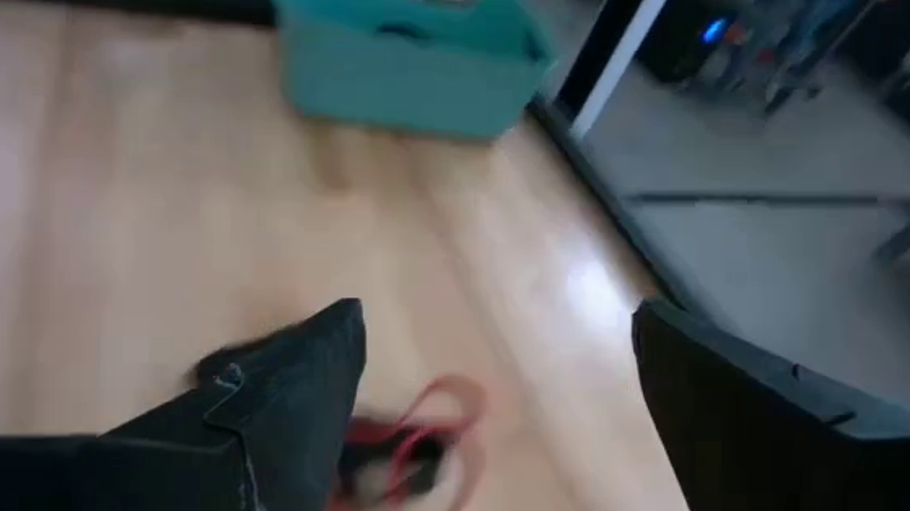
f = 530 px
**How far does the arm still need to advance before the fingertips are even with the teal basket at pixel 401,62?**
About 10.4 inches

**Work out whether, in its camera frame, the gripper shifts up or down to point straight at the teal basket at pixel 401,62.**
Up

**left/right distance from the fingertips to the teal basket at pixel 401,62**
Left by 1.9 inches

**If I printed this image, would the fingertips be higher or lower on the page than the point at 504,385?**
Higher

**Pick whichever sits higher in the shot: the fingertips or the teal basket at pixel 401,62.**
The teal basket at pixel 401,62

